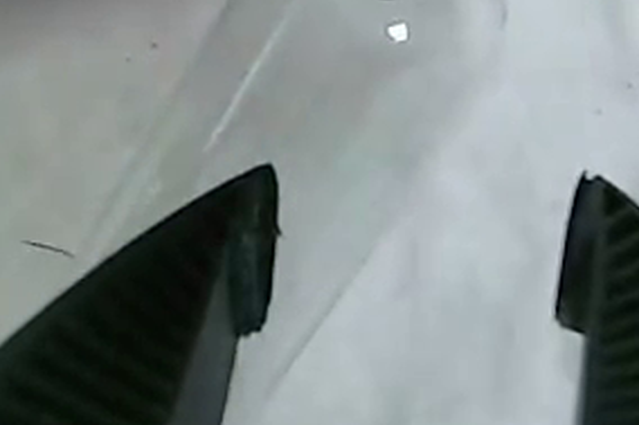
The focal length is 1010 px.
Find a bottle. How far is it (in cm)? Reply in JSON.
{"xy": [345, 55], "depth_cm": 18.6}
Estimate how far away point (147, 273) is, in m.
0.116
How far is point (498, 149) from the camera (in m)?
0.183
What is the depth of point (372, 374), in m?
0.193
